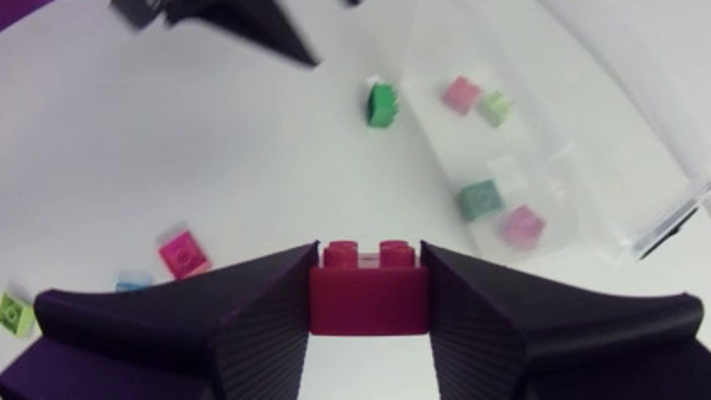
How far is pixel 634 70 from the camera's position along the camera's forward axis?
0.851ft

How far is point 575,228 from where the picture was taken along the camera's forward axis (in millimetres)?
201

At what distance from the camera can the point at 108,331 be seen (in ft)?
0.133

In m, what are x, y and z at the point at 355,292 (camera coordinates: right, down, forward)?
(0.000, 0.024, 0.097)

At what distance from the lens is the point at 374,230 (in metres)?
0.332

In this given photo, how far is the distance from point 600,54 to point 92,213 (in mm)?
492

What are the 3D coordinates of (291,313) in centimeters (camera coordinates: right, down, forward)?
(-1.4, 2.5, 8.0)

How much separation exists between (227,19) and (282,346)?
152 mm

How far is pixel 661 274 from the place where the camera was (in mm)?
361

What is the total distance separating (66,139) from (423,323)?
39.1 centimetres

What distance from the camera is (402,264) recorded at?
9.9cm

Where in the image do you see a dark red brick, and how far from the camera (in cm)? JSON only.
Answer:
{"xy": [369, 289], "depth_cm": 9.7}

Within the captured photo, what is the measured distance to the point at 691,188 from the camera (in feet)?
0.709

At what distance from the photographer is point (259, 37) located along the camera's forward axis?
16.9 cm

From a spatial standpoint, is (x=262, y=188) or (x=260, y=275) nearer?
(x=260, y=275)

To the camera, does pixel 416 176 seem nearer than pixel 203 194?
No

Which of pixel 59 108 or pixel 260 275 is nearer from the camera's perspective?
pixel 260 275

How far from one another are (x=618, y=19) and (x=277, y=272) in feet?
1.180
